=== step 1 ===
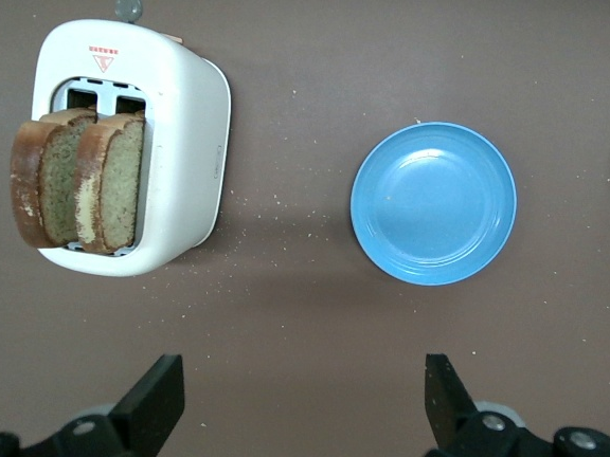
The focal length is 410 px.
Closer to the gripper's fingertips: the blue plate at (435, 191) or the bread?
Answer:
bread
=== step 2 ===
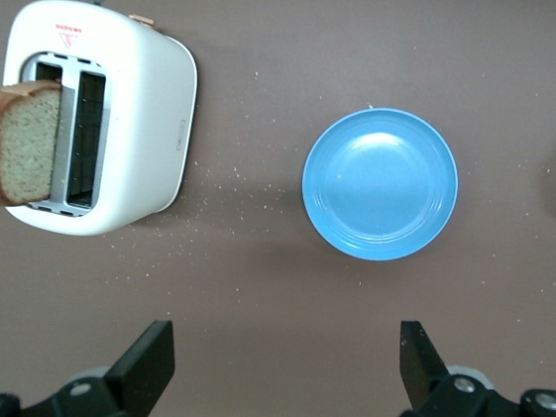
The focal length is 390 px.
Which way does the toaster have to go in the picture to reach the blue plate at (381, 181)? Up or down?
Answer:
down
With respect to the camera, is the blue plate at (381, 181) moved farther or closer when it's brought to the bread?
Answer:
closer
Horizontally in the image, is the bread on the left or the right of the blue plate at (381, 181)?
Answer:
left
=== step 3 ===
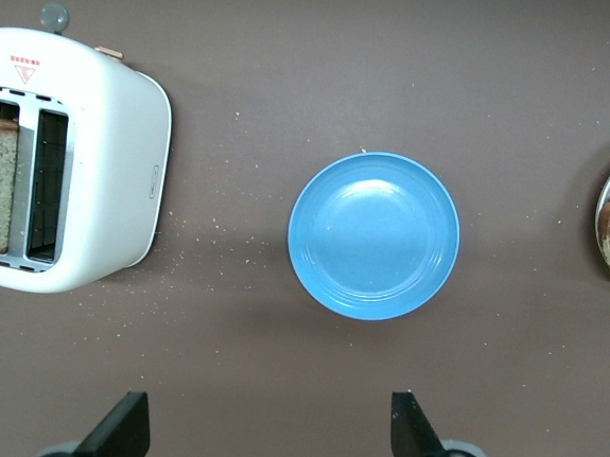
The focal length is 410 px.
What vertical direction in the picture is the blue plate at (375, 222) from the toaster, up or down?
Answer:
down
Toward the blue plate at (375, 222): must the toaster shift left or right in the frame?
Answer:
right
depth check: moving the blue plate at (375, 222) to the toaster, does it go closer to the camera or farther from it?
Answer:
closer
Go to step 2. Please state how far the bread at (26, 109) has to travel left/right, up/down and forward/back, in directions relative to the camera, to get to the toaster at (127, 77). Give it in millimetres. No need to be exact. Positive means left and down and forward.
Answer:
-69, -35, 33
